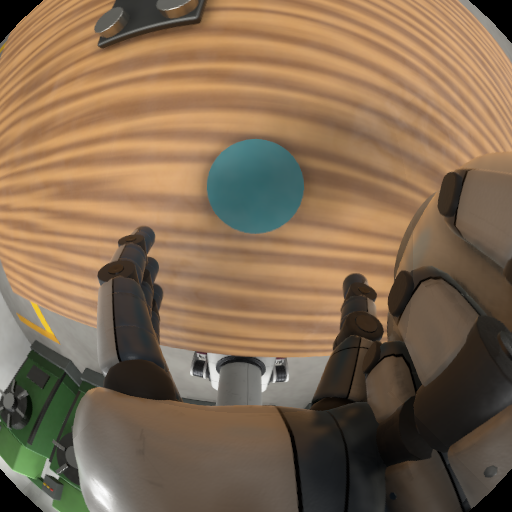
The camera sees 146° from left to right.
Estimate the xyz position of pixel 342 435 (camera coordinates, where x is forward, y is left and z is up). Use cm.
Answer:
(2.3, -1.6, -3.3)

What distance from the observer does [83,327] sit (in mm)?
1446

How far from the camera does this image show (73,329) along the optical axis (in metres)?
1.48

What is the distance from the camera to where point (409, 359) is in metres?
0.04

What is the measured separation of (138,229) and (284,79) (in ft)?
0.73

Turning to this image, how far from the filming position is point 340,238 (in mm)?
254

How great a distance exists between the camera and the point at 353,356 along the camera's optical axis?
0.219 ft

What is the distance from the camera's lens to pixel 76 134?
0.17 m

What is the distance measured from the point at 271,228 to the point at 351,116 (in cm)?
17.6

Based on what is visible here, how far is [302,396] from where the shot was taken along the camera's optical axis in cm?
193.0

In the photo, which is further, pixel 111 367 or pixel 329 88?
pixel 329 88

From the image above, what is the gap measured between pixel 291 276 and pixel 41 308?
2991 mm

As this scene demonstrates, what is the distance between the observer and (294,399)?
1961mm

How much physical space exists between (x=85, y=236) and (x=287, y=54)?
1.279ft

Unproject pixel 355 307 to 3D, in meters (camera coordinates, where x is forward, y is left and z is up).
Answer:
(0.098, -0.055, -0.028)

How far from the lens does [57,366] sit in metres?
1.65

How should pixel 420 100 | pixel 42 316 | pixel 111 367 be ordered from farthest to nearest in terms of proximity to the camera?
pixel 42 316
pixel 420 100
pixel 111 367

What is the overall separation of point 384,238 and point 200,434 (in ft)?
1.02

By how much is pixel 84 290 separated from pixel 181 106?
0.37 m

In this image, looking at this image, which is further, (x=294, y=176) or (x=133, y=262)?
(x=294, y=176)

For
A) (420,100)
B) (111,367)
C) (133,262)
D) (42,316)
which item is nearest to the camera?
(111,367)

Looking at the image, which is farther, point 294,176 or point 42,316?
point 42,316

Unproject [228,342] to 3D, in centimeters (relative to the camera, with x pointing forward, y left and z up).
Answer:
(34.0, 5.0, -15.8)
